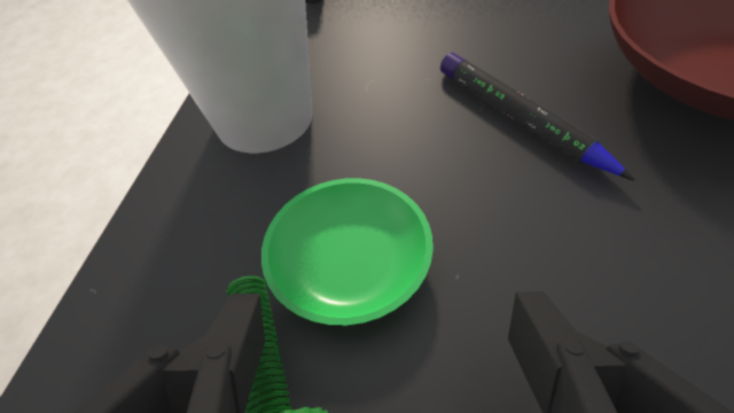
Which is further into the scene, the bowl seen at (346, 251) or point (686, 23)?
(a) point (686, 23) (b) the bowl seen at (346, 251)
(a)
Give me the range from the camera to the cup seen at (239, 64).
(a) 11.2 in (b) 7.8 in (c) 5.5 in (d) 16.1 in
(b)
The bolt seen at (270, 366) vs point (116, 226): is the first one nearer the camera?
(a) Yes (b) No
(a)
